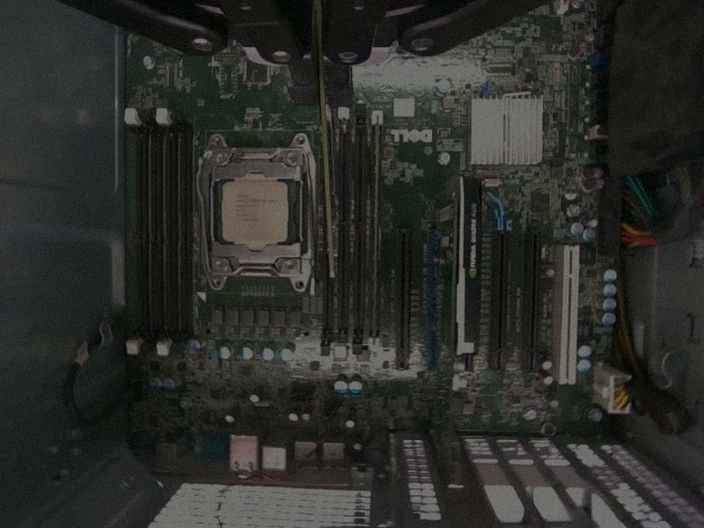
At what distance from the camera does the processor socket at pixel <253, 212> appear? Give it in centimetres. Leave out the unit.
28.9
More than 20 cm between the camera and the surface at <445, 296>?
Yes.
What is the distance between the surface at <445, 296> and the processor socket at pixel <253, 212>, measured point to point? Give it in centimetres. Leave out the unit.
13.4
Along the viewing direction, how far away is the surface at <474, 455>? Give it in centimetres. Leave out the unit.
26.6
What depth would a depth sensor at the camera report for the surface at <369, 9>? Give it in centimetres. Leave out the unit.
9.1
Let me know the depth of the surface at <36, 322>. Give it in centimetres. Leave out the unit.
23.0
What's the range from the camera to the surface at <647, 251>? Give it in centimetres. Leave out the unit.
26.1
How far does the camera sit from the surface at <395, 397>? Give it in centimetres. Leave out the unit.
29.7
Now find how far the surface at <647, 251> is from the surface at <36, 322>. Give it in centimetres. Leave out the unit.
34.1
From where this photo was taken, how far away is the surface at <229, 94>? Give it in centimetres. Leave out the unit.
29.3
